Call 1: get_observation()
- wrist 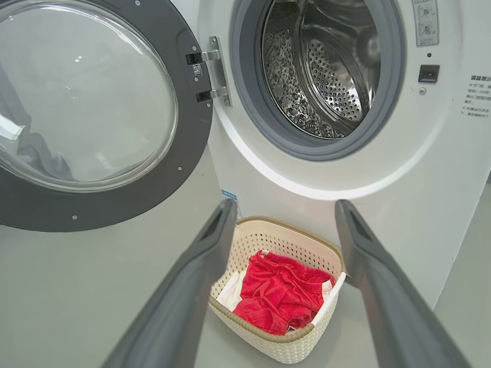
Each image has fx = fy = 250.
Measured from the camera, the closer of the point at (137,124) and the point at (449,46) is the point at (449,46).
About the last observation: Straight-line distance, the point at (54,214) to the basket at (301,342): 45.2 cm.
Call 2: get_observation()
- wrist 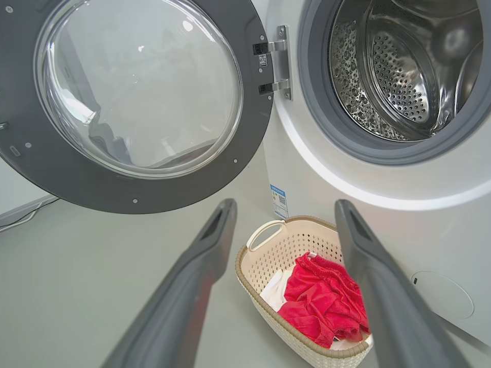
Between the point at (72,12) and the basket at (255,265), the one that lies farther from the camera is the basket at (255,265).
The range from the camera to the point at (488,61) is 24.5 cm.
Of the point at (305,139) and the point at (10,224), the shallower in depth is the point at (305,139).
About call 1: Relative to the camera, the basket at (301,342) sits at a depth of 37.4 cm.
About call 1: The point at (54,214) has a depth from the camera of 44.9 cm.
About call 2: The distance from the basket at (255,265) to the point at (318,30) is 48.3 cm.
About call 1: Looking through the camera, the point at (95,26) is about 38.2 cm away.
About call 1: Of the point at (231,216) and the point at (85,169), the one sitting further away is the point at (85,169).
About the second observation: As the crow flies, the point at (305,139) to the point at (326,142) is 5.6 cm.
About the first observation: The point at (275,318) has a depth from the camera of 42.1 cm.
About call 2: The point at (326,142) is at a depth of 50.6 cm.
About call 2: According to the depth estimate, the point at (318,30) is 44.0 cm from the camera.
